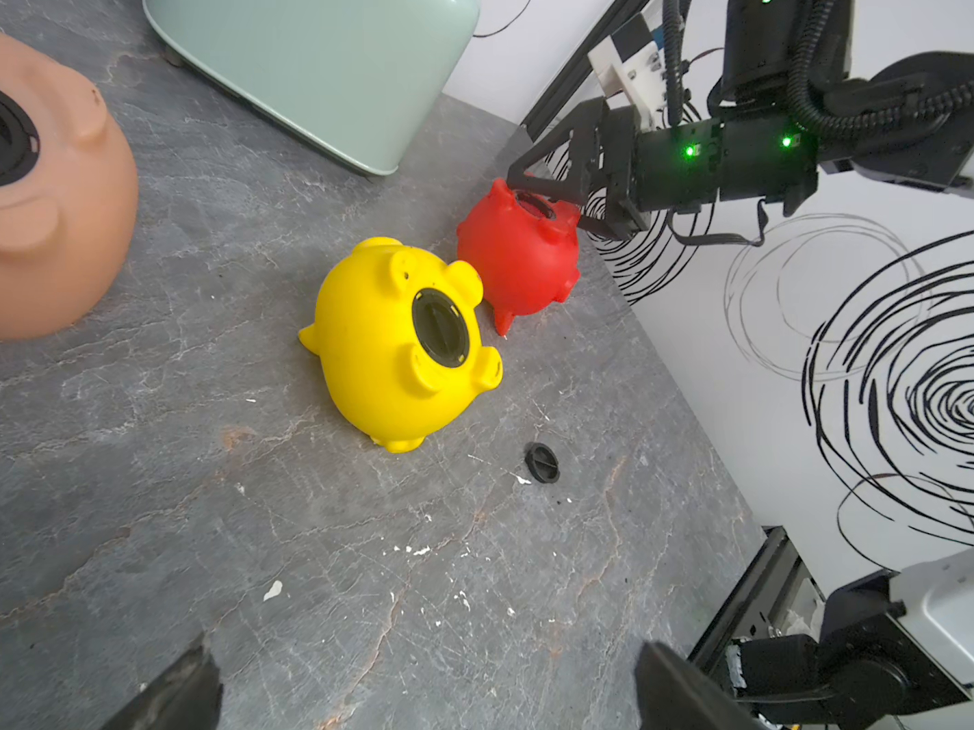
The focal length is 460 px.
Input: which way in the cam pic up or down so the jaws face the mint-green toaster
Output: up
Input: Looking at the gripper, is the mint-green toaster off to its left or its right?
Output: left
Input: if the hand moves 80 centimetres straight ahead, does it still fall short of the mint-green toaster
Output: no
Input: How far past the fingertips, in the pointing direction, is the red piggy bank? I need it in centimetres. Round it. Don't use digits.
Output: thirty-five centimetres
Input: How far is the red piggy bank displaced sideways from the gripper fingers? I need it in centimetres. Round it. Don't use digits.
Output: right: eight centimetres
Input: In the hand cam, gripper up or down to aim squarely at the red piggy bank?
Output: up
